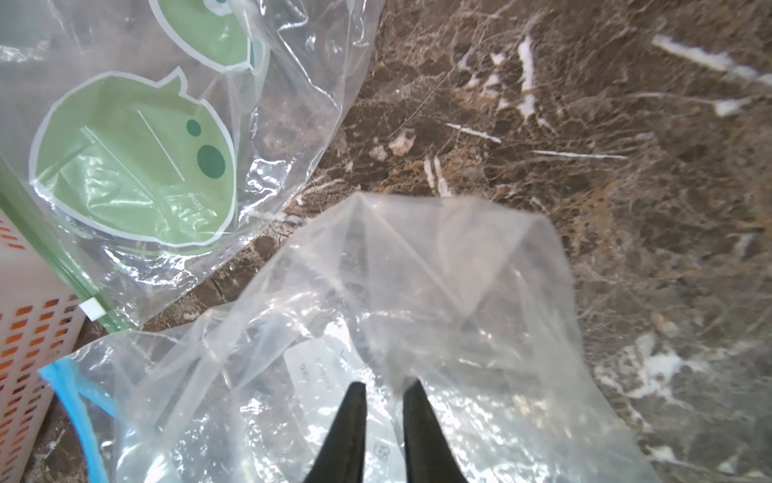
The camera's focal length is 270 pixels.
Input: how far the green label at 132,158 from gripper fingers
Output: Approx. 170 mm.
